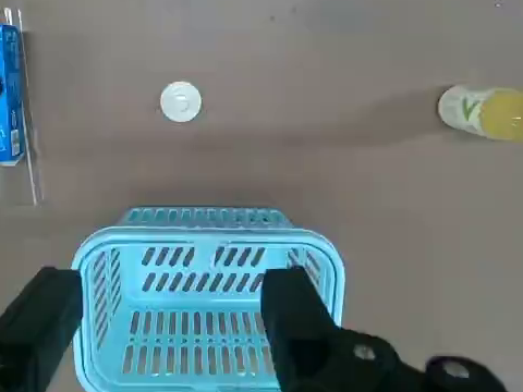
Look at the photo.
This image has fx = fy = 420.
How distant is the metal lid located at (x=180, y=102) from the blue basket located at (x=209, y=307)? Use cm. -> It comes to 33.5cm.
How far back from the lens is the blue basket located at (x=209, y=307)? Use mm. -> It's roughly 681mm from the lens.
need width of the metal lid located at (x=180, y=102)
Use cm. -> I'd put it at 6.1cm.
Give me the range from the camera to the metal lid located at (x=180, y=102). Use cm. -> Looks like 61.8cm.
